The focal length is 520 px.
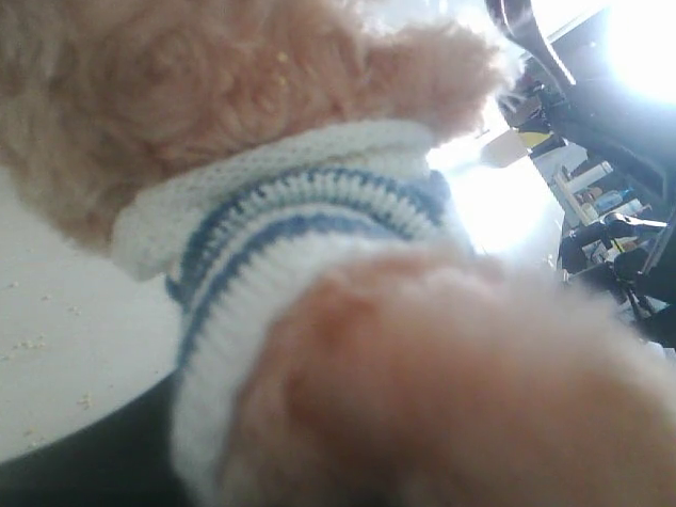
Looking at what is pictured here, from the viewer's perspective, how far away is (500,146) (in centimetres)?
139.9

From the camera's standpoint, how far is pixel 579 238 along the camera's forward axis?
1.537 m

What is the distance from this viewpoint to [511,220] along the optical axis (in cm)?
115.1

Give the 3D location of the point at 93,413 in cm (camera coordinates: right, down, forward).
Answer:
(-11.0, 7.2, 24.2)

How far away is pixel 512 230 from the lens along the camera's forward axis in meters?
1.109

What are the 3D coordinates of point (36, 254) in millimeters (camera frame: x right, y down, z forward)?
(-146, 0, 257)

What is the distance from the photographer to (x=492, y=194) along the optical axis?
1134 millimetres

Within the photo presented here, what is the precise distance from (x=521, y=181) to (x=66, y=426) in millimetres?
1480

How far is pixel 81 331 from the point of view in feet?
0.839

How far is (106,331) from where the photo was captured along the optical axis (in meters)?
0.266

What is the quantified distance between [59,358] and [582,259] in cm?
148.7

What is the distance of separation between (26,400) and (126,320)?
0.064 meters

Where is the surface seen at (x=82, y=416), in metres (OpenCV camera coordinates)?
(-0.113, 0.072, 0.237)

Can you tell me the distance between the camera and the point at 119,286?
28.4cm

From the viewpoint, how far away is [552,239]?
4.654 ft

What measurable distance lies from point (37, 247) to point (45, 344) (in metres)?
0.051

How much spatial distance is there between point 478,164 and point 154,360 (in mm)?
1030
